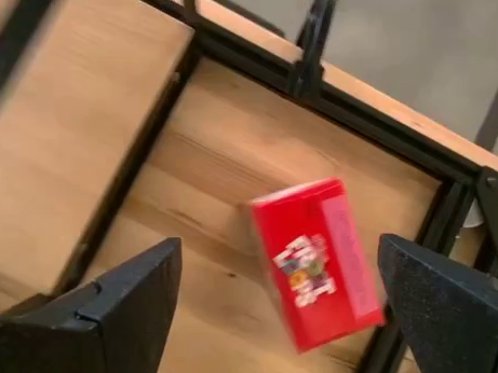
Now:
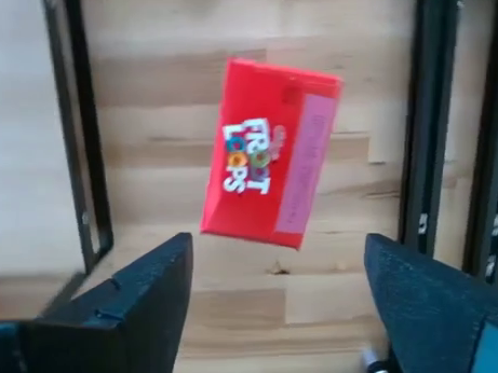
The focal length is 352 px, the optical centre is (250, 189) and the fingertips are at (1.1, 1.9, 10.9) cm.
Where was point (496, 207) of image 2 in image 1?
out of view
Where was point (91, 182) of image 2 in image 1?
[101, 219]
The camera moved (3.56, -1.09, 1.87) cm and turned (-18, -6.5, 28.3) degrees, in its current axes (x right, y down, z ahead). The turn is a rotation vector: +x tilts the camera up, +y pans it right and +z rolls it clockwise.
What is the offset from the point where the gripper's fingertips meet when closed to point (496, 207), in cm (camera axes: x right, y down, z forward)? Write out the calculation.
Same point in image 1: out of view, so can't triangulate
Depth ≈ 24.3 cm
Right of the camera ≈ 17.2 cm
Down from the camera ≈ 1.3 cm
From the fingertips = (right, down, depth) − fingertips = (17.2, 1.3, 24.3) − (1.1, 1.9, 10.9) = (16.1, -0.6, 13.4) cm
If I closed now, would that point be between the fingertips? no
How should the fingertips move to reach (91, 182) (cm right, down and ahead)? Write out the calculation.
Same point in image 1: (101, 219)
Lens distortion: small
With the camera's turn undone = (101, 219) rotated by (18, 6.5, -28.3) degrees = (150, 168)
Disparity in x = 150 − 91 = 59 px
Pixels from centre = 150 − 250 = -100 px
Depth = (focal length × move right − pixels from centre × move ahead) ÷ disparity = (352 × 3.56 − (-100) × 1.87) ÷ 59 = (1253.12 − (-187)) ÷ 59 = 1440.12 ÷ 59 = 24.4 cm
Right of the camera = (x − centre x) × depth ÷ focal length = (91 − 250) × 24.4 ÷ 352 = -11.0 cm
Down from the camera = (y − centre y) × depth ÷ focal length = (182 − 189) × 24.4 ÷ 352 = -0.5 cm
From the fingertips = (right, down, depth) − fingertips = (-11.0, -0.5, 24.4) − (1.1, 1.9, 10.9) = (-12.1, -2.4, 13.5) cm
If I closed now, would that point be between the fingertips? no
